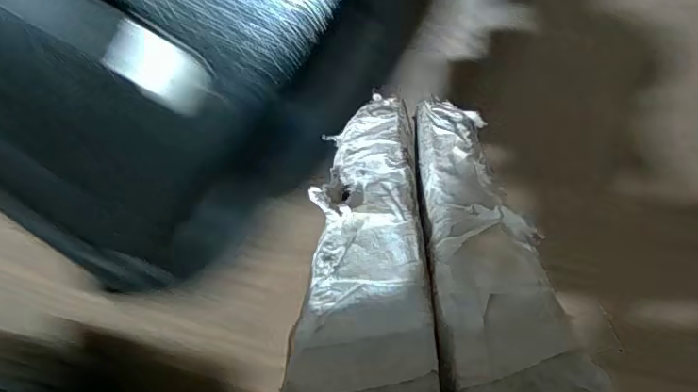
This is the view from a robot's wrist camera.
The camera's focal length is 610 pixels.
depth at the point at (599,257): 16.7 inches
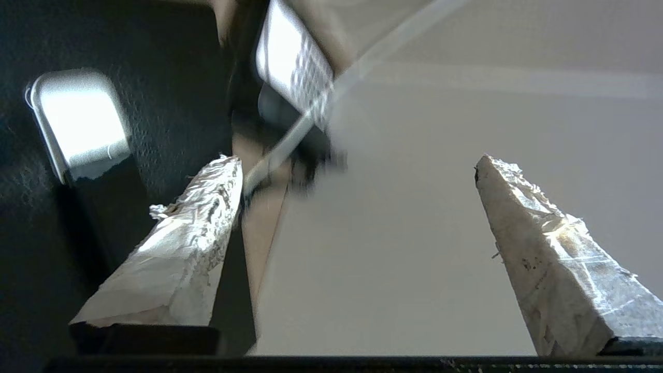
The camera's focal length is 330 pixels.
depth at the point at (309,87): 19.2 inches
